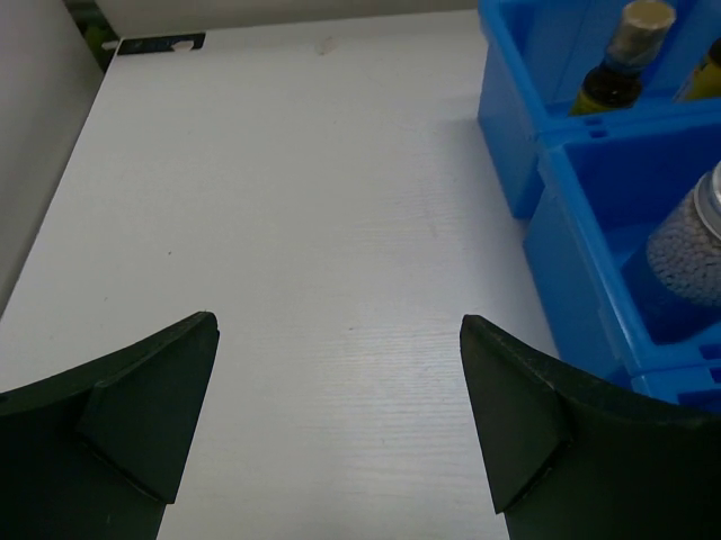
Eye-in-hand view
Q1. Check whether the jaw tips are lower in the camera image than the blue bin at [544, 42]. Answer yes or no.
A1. yes

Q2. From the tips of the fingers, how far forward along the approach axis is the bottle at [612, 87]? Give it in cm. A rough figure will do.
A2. 19 cm

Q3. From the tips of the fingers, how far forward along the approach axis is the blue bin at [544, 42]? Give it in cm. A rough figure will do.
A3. 31 cm

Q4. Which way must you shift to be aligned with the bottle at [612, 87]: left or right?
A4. right

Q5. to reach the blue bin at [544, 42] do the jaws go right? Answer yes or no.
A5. yes

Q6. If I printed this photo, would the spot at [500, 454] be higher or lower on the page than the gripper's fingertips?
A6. lower

